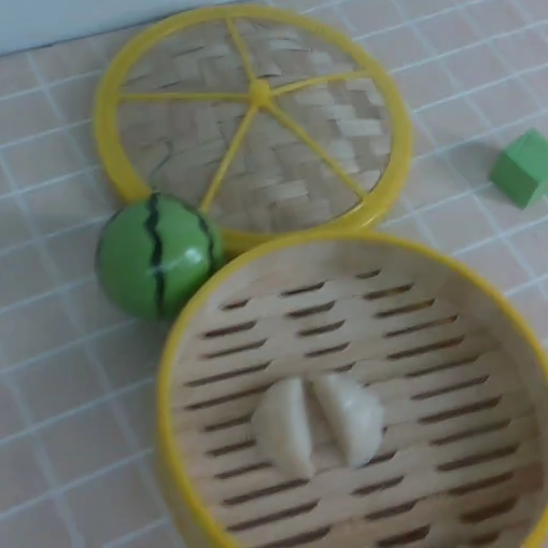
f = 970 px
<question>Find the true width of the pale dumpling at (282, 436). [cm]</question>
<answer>3.1 cm</answer>
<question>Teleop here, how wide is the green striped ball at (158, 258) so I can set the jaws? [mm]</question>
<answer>71 mm</answer>
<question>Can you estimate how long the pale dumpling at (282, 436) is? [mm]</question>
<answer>49 mm</answer>
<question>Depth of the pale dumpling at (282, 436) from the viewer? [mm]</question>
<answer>533 mm</answer>
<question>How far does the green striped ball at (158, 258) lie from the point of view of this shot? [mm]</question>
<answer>554 mm</answer>
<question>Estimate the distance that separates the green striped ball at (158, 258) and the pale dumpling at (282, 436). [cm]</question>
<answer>12.1 cm</answer>
